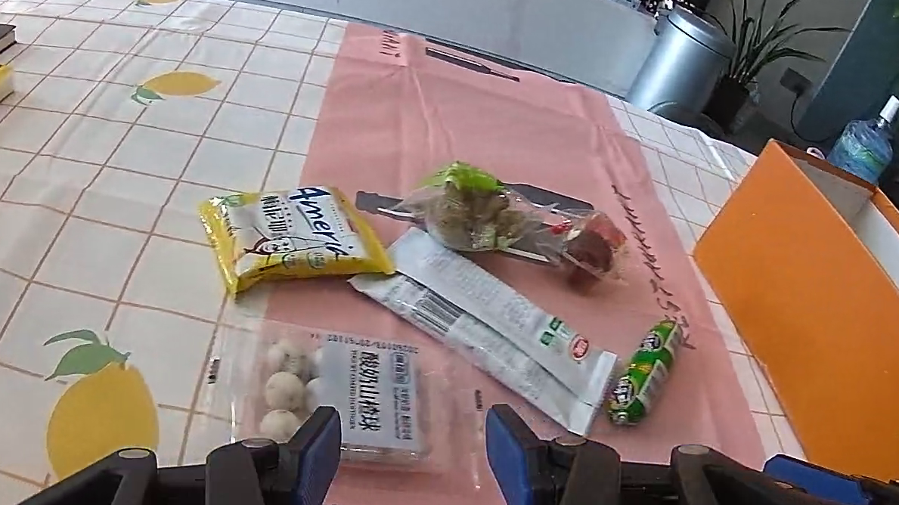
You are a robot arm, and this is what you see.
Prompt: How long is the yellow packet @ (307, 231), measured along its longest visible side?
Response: 82 mm

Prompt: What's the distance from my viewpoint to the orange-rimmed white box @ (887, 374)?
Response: 242 mm

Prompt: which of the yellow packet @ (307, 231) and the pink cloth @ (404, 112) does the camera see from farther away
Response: the pink cloth

